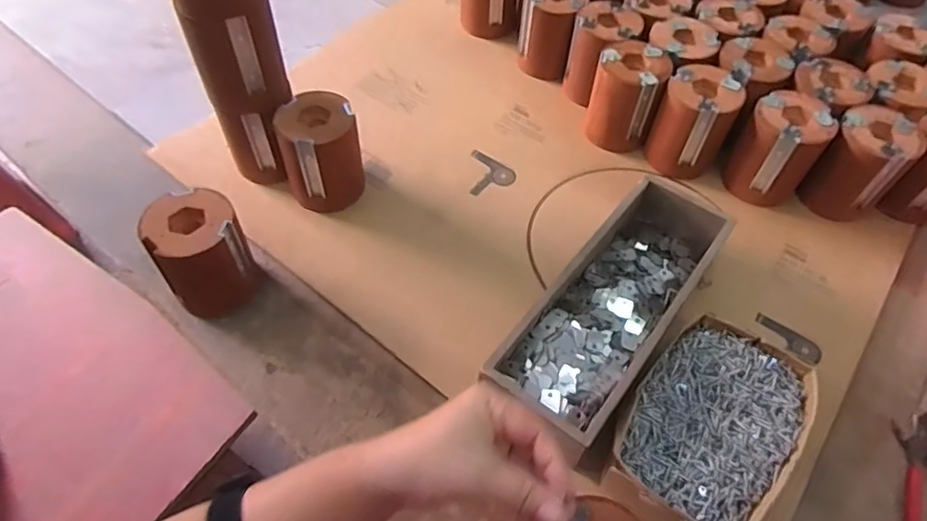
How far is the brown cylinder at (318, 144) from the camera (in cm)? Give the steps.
Opposite edges: (306, 91), (336, 212)
Actual size ≈ 13.1 cm
Size in pixels = √((336 - 306)² + (212 - 91)²) = 125 px
Focal length ≈ 570 px
Depth = focal length · actual size / size in pixels = 570 · 13.1 / 125 = 59.7 cm
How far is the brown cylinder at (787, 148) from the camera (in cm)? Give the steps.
Opposite edges: (812, 97), (738, 198)
Actual size ≈ 13.7 cm
Size in pixels = √((812 - 738)² + (198 - 97)²) = 125 px
Depth = focal length · actual size / size in pixels = 570 · 13.7 / 125 = 62.5 cm
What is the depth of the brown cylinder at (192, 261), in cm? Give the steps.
Opposite edges: (167, 193), (240, 307)
Actual size ≈ 12.7 cm
Size in pixels = √((240 - 167)² + (307 - 193)²) = 135 px
Depth = focal length · actual size / size in pixels = 570 · 12.7 / 135 = 53.6 cm
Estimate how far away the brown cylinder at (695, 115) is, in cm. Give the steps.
Opposite edges: (719, 67), (664, 175)
Actual size ≈ 13.7 cm
Size in pixels = √((719 - 664)² + (175 - 67)²) = 121 px
Depth = focal length · actual size / size in pixels = 570 · 13.7 / 121 = 64.5 cm
